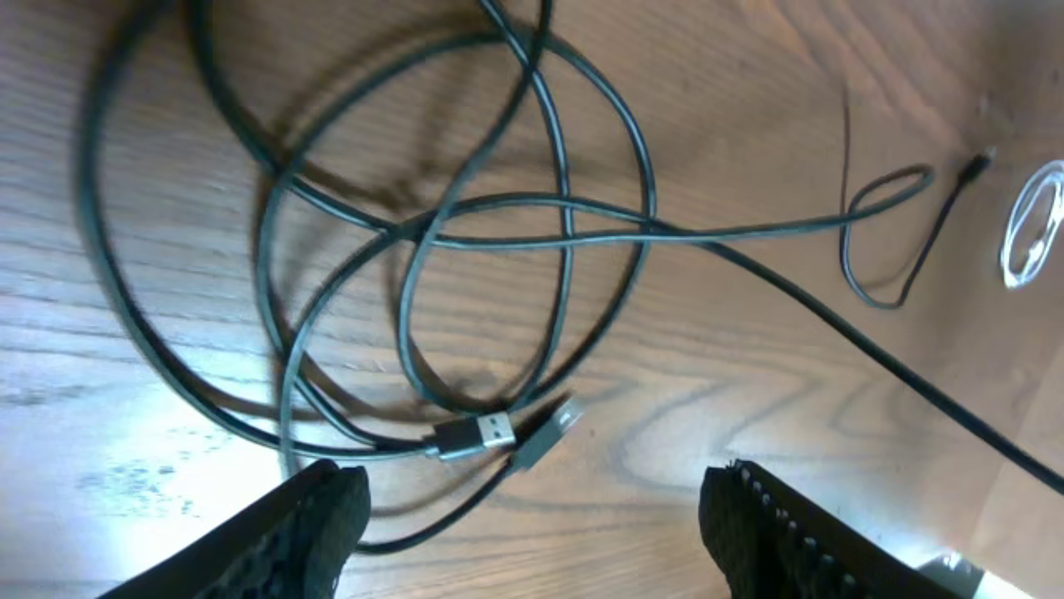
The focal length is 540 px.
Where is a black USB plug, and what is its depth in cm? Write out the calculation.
Position in the image: (467, 435)
Edges: (431, 444), (511, 428)
Size in the image = sqrt((511 - 431)^2 + (444 - 428)^2) = 82 px
Real size ≈ 3.3 cm
Distance = focal length * real size / size in the image = 540 * 3.3 / 82 = 21.7 cm
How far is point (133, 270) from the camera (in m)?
0.15
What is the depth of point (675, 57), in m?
0.23
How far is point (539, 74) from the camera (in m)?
0.20
